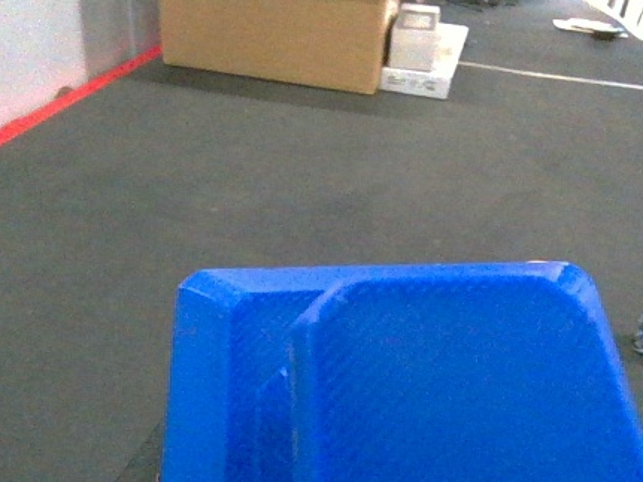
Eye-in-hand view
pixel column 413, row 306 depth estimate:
6.4 cm
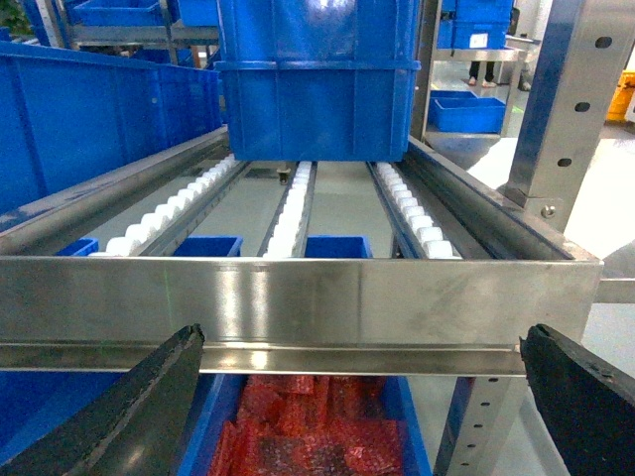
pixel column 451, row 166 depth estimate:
58.6 cm
